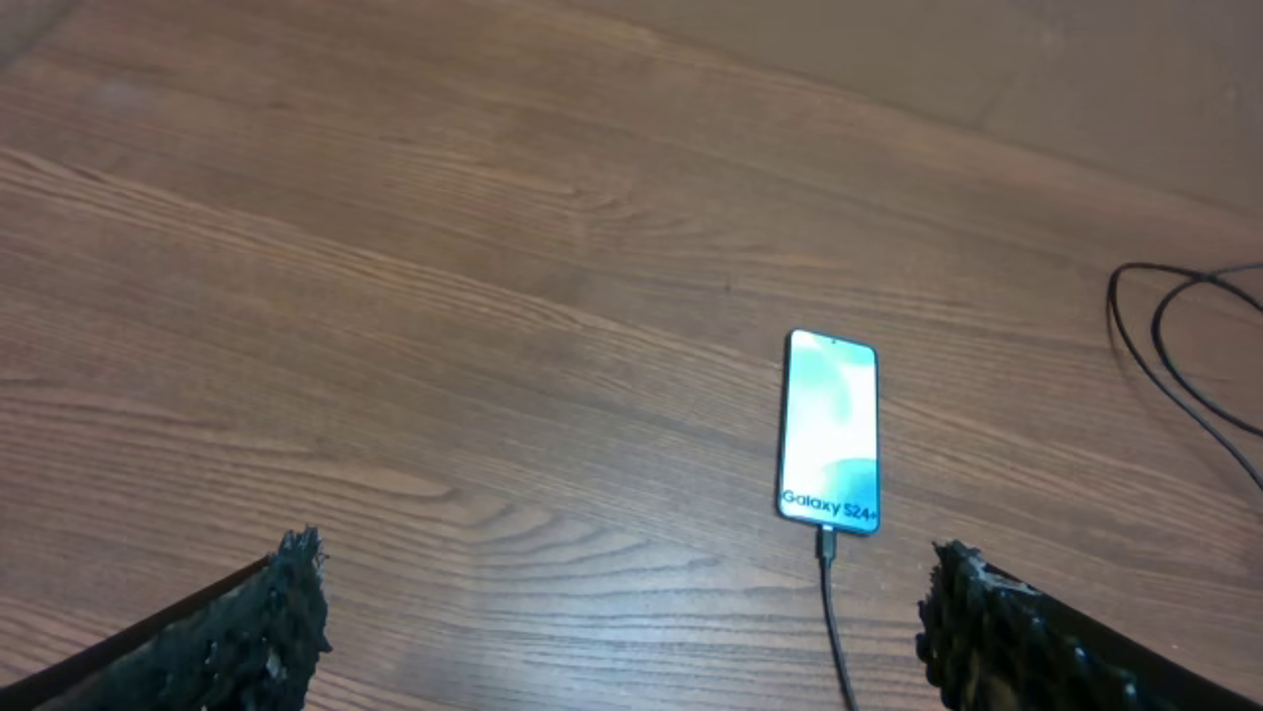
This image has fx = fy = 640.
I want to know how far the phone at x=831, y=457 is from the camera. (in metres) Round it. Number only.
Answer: 0.48
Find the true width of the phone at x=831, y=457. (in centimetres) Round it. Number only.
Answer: 7
